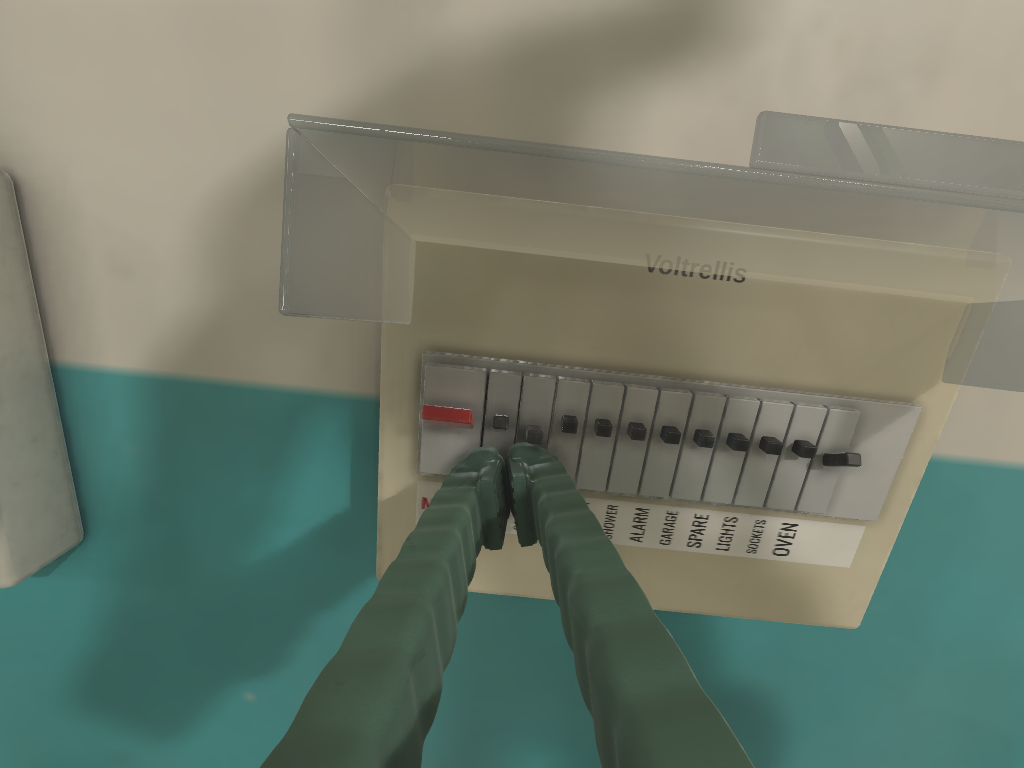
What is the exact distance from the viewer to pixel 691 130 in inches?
10.65

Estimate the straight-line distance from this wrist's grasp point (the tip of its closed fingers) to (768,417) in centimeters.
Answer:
14.2

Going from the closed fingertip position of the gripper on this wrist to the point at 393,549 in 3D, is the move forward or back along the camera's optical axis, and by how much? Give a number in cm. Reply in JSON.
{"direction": "forward", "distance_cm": 4.6}

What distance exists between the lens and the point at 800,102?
0.266 metres

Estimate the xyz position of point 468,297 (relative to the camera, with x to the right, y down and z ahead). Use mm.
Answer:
(-23, -45, 229)

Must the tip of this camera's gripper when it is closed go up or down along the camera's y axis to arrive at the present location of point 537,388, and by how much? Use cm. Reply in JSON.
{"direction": "up", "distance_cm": 5.0}

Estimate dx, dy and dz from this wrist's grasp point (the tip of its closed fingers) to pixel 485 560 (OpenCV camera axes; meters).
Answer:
(-0.014, 0.058, 0.047)

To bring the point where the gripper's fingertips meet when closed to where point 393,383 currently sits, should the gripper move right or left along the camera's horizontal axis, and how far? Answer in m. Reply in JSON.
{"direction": "left", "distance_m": 0.063}

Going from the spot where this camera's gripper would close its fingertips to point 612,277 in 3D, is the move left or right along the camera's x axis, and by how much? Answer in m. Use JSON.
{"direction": "right", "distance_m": 0.054}

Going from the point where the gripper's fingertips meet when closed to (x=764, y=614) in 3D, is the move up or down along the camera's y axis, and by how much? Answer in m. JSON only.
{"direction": "down", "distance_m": 0.096}

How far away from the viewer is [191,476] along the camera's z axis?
13.55 inches

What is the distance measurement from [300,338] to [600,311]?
8.36 inches

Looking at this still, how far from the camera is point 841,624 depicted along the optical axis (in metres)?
0.286

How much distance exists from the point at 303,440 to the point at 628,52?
338mm

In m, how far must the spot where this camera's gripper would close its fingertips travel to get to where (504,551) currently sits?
0.069

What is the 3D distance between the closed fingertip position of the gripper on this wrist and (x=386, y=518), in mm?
89

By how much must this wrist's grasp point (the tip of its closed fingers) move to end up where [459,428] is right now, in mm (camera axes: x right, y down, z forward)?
(-26, -29, 9)

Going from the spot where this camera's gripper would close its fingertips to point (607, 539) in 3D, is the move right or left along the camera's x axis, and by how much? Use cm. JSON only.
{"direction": "right", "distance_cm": 3.1}

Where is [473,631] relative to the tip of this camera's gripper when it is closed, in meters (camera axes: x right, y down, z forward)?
(-0.031, 0.164, 0.157)

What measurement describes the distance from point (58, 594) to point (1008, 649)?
82.5cm
